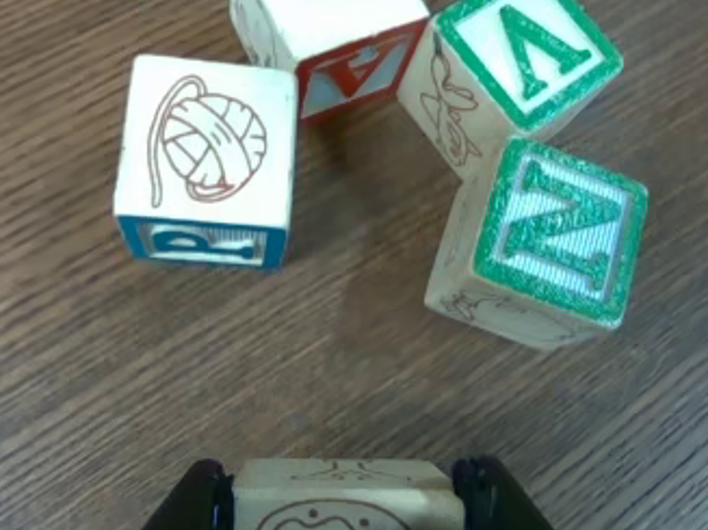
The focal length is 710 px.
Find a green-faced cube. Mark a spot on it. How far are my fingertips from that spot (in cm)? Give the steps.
Where the fingertips would meet: at (340, 499), depth ≈ 9.5 cm
Green-faced cube: at (531, 277), depth ≈ 12.3 cm
Ahead = object depth - fingertip depth = 12.3 - 9.5 = 2.8 cm
Right of the fingertips ≈ 3.3 cm
Down from the fingertips ≈ -2.9 cm
Straight-line distance = √(ahead² + right² + down²) = √(2.8² + 3.3² + (-2.9)²) = 5.2 cm
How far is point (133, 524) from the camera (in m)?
0.130
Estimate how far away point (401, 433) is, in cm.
14.2
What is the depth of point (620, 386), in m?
0.153
